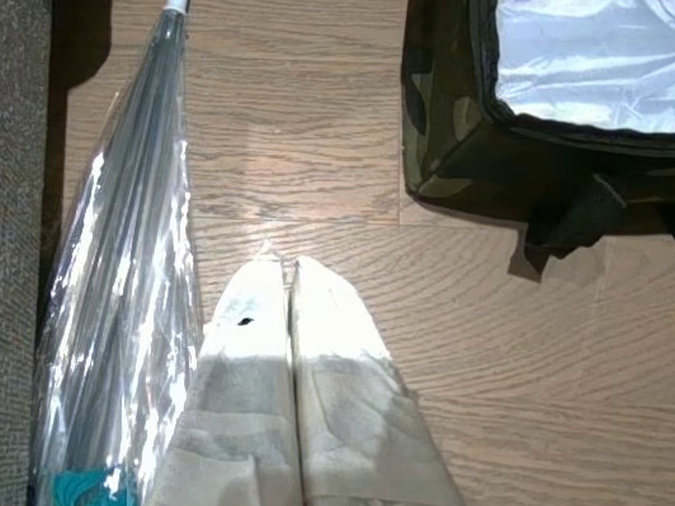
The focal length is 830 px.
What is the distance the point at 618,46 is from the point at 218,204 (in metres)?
0.350

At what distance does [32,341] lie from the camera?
0.491m

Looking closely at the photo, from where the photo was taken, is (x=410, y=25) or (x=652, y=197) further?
(x=410, y=25)

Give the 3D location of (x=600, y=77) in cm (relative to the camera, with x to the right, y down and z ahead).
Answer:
(20.7, -13.8, 72.1)

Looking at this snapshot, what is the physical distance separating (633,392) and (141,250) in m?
0.397

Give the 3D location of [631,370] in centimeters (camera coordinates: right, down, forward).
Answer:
(22.5, 9.4, 67.9)

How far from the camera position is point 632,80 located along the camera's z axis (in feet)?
2.384

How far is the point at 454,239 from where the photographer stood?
0.682 m

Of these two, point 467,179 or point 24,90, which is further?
point 467,179

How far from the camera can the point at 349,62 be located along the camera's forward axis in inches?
27.59

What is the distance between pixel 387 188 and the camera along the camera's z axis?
68.4 cm

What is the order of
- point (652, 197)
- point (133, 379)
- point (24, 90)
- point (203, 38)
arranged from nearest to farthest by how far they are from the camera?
point (24, 90), point (133, 379), point (652, 197), point (203, 38)

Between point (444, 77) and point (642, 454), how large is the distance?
1.074 ft

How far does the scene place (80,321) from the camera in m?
0.585

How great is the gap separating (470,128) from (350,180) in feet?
0.495

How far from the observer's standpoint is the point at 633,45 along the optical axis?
0.733 m

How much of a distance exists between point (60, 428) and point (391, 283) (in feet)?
0.919

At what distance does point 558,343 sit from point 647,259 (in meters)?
0.099

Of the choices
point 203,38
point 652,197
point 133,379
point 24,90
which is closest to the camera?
point 24,90

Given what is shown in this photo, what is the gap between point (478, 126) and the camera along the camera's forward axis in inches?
21.16

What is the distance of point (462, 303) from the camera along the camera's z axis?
0.672 meters

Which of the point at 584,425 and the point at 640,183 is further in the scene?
the point at 584,425

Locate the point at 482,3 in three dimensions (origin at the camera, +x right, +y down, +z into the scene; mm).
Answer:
(85, -151, 541)
